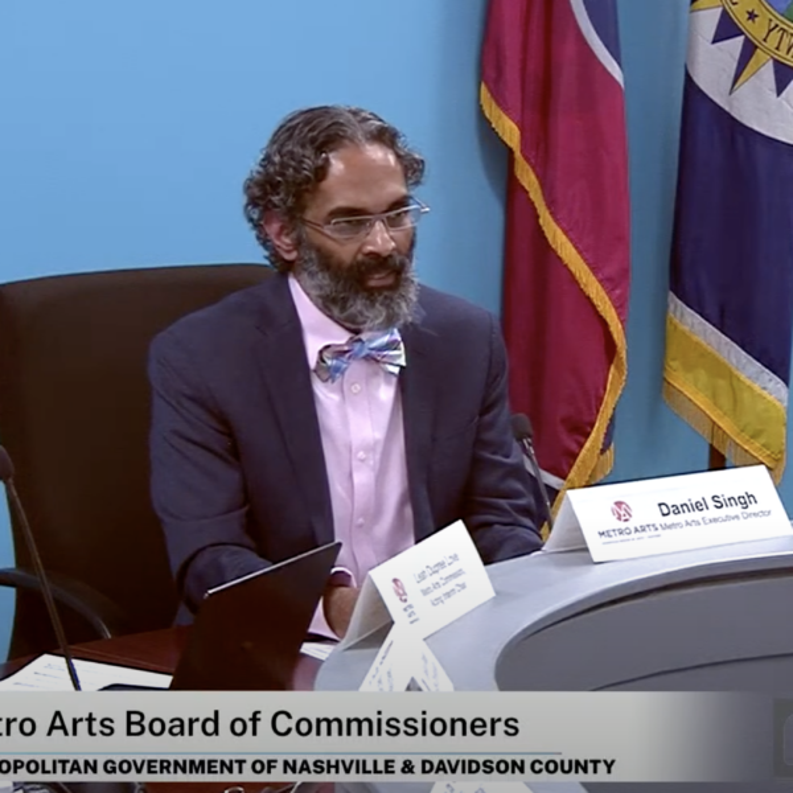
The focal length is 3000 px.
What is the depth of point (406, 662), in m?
2.939
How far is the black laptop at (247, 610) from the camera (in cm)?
306.6
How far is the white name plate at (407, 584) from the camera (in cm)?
318.0
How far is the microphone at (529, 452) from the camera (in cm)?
360.0
